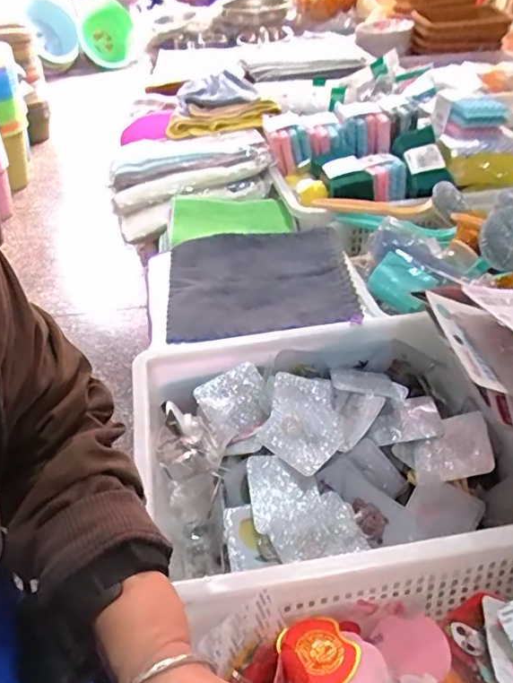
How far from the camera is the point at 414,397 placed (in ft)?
2.138

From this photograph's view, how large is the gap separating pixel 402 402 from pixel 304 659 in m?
0.329

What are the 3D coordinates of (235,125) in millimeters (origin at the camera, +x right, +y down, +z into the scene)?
(-47, -451, 1179)

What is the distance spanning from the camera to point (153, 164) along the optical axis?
1064 millimetres

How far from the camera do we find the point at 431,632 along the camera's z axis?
446 mm

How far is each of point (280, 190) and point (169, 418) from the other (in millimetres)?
571

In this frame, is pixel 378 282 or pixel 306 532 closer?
pixel 306 532

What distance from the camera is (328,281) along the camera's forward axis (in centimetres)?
77.9

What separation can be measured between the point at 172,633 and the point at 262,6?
8.958ft

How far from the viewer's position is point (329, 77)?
149.7cm

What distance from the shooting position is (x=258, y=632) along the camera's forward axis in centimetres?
41.2

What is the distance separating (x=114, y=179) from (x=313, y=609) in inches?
35.16

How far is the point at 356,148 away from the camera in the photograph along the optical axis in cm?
105.3

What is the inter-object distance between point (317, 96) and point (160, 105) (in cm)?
40.7

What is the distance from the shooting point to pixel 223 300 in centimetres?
77.1

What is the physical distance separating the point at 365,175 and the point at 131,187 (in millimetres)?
434

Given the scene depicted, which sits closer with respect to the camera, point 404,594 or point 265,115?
point 404,594

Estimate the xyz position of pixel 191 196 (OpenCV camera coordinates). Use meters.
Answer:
(-0.126, -0.274, 1.046)

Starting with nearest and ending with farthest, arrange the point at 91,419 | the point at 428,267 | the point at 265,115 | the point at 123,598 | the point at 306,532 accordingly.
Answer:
1. the point at 123,598
2. the point at 91,419
3. the point at 306,532
4. the point at 428,267
5. the point at 265,115

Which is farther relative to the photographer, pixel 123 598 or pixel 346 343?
pixel 346 343

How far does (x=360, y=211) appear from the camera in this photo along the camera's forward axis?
0.907 m

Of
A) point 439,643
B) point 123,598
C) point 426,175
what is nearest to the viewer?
point 123,598

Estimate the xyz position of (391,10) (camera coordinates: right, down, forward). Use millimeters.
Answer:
(505, -1251, 2224)
